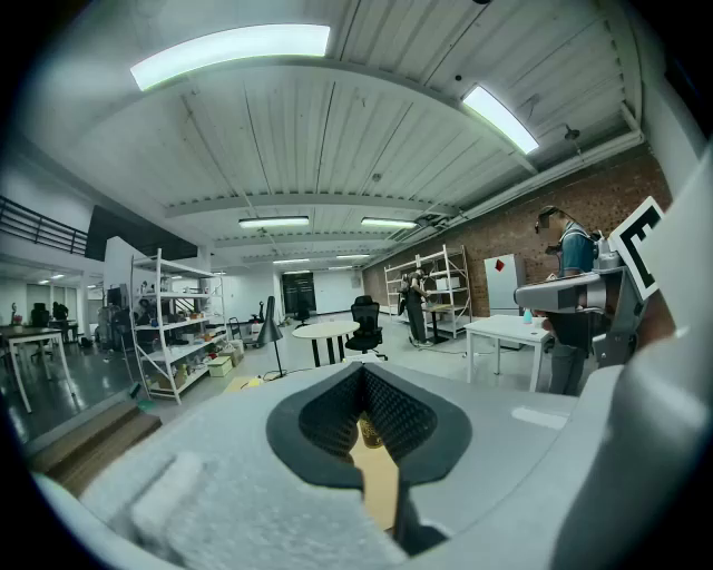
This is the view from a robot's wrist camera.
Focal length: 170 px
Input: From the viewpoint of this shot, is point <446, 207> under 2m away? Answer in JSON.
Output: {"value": false}
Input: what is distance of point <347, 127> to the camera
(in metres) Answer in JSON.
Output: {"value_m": 1.30}
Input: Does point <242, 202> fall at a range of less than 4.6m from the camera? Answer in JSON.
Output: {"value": true}
